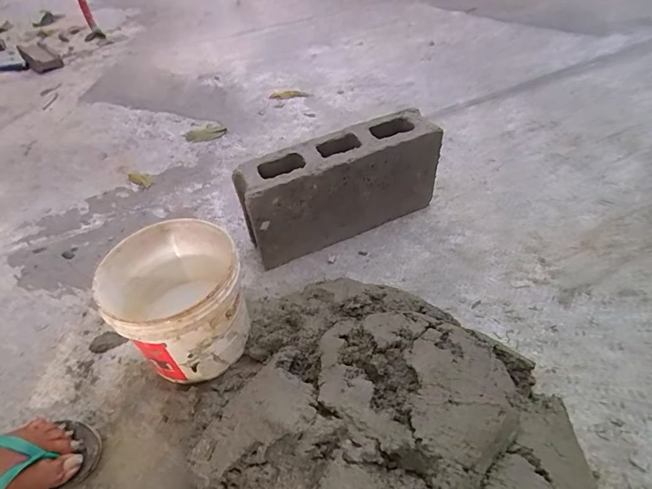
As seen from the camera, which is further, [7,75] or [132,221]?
[7,75]

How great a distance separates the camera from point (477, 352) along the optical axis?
1.728 feet

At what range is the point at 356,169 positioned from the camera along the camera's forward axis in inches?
30.59

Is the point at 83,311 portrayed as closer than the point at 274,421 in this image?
No

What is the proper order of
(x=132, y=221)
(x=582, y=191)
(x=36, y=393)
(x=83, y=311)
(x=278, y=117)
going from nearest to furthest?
(x=36, y=393) → (x=83, y=311) → (x=582, y=191) → (x=132, y=221) → (x=278, y=117)

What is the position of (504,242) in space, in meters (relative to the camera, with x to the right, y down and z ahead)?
(0.353, -0.004, 0.851)

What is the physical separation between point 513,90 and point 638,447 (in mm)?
996

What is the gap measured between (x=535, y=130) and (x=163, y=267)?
949mm

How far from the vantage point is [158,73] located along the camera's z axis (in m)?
1.643

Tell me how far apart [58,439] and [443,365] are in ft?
1.794

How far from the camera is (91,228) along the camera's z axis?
1.003 metres

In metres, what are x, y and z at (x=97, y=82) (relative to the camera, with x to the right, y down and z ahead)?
(-0.873, -0.621, 1.644)

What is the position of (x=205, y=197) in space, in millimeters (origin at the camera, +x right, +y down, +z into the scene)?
(-291, -113, 1040)

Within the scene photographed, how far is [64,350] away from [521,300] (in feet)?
2.646

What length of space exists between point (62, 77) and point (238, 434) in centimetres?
173.1

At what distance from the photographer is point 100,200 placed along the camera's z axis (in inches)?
42.09

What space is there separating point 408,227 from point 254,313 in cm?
36.9

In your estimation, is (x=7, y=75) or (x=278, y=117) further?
(x=7, y=75)

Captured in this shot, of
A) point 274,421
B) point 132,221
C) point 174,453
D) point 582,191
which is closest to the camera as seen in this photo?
point 274,421

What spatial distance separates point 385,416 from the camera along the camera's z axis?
19.30 inches

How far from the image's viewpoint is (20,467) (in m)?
0.572

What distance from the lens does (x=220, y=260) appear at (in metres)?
0.714

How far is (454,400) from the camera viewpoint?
0.473 meters
